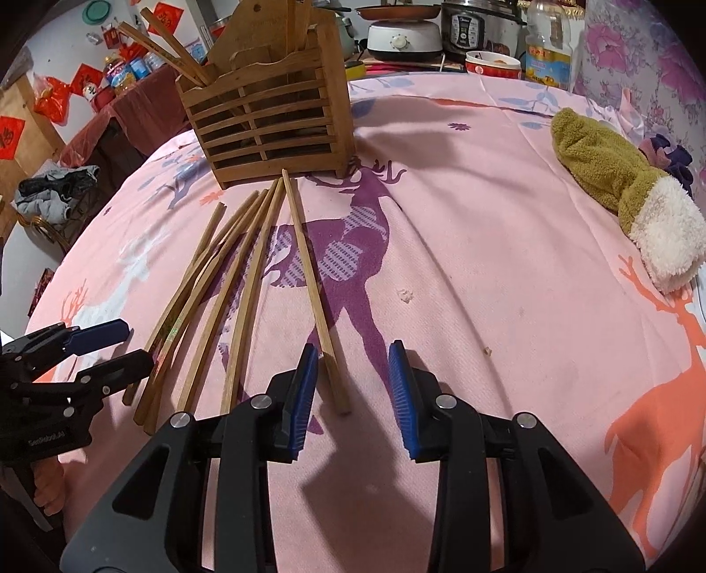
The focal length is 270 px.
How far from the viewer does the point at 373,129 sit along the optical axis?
10.60 inches

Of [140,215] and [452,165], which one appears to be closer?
[452,165]

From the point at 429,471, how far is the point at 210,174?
35.4cm

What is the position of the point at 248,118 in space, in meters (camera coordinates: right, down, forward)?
(-0.091, -0.141, 0.191)

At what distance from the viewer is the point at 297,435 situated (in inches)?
2.62

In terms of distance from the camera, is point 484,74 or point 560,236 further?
point 484,74

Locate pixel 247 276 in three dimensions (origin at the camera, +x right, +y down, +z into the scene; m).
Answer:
(-0.070, -0.004, 0.170)

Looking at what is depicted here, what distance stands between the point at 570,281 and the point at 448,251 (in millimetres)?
81

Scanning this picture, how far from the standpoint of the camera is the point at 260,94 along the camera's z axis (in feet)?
0.565

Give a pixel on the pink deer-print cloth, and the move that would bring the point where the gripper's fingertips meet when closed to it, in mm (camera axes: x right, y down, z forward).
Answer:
(507, 229), offset (99, -70, 25)

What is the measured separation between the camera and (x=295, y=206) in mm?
201

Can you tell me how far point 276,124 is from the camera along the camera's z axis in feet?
0.637

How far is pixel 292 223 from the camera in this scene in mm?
192

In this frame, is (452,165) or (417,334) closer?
(417,334)

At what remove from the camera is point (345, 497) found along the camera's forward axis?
0.284 ft

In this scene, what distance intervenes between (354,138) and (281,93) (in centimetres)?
9.8

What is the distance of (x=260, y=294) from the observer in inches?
6.20

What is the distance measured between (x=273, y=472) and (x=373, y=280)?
112 mm
